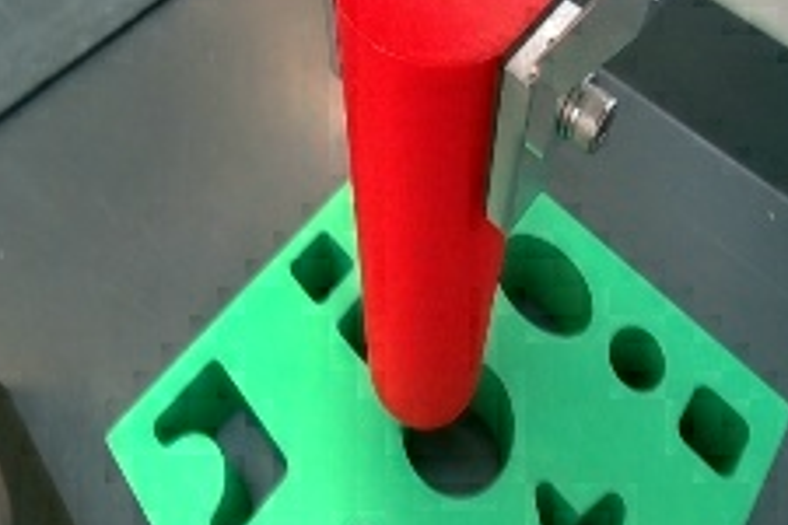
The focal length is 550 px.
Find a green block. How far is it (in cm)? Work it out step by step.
Position in the image: (628, 442)
Edge pixels: (110, 434), (782, 434)
Span in the image = 782 - 110 = 672 px
Real span: about 31.2 cm
Distance from the camera = focal length * real span / span in the image = 550 * 31.2 / 672 = 25.5 cm
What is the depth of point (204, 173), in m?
0.394
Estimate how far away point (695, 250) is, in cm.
34.9
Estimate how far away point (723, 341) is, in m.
0.321
